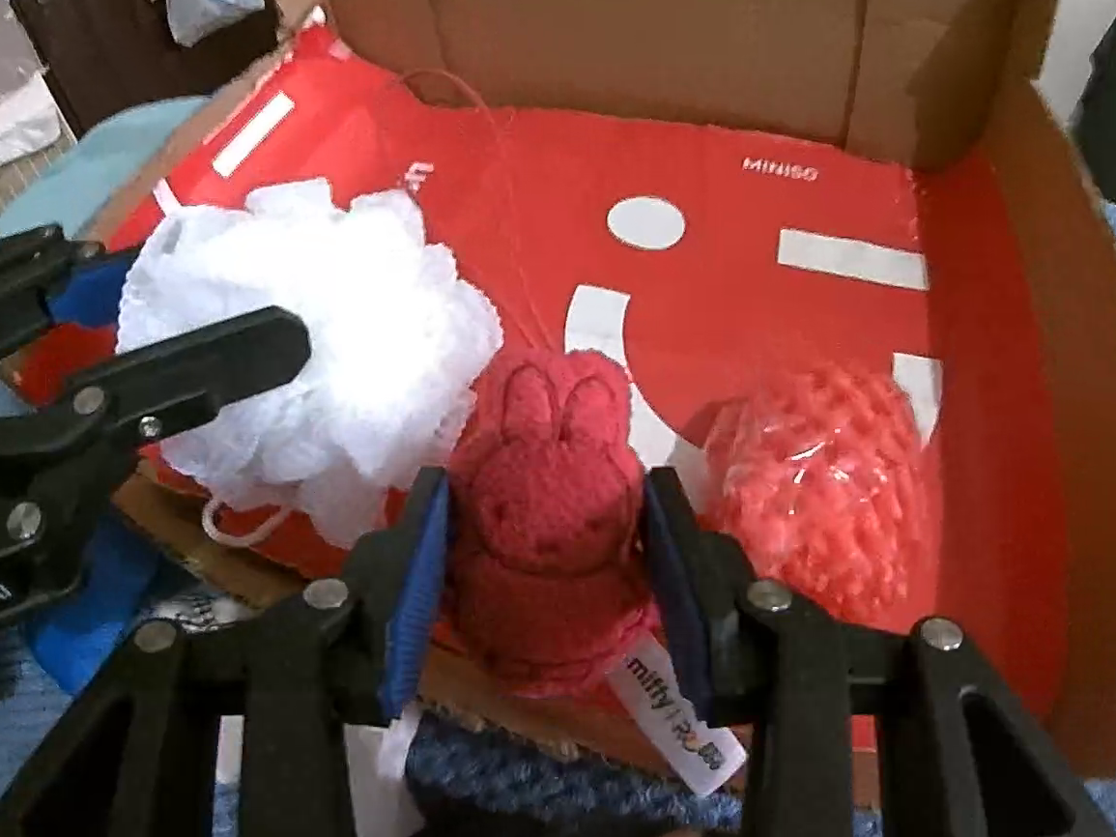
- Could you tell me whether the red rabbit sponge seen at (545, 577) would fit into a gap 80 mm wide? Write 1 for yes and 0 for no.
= 1
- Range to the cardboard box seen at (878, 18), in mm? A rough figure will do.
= 195
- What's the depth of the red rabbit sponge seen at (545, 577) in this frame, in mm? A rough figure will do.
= 101
